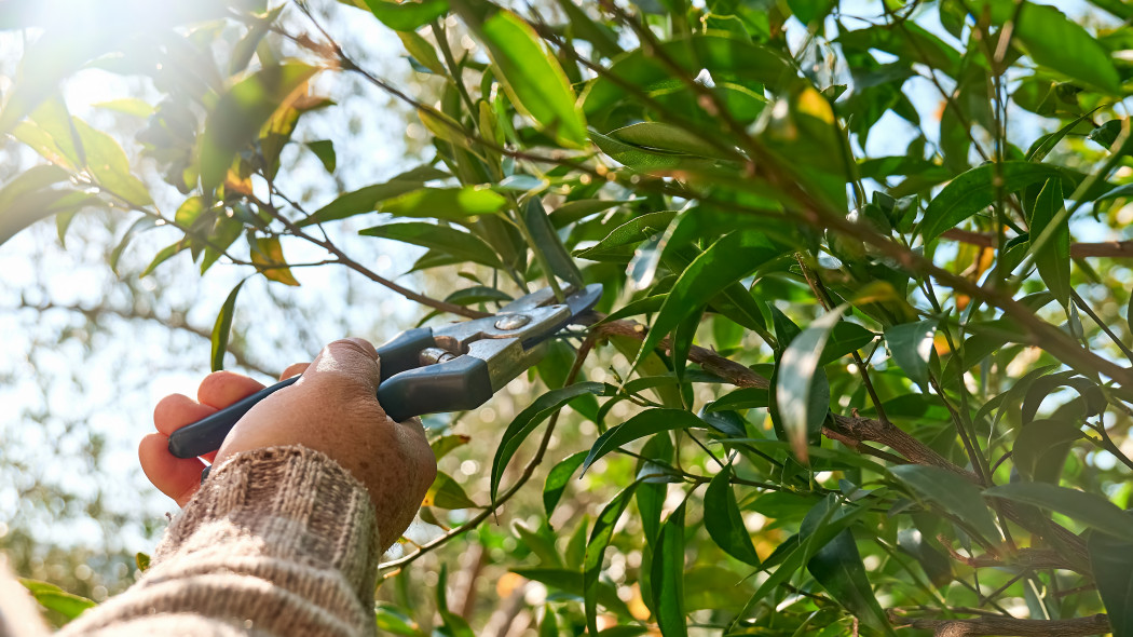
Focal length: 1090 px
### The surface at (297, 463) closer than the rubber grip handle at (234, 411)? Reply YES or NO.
YES.

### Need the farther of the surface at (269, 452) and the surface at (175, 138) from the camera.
The surface at (175, 138).

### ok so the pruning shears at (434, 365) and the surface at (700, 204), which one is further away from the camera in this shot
The pruning shears at (434, 365).

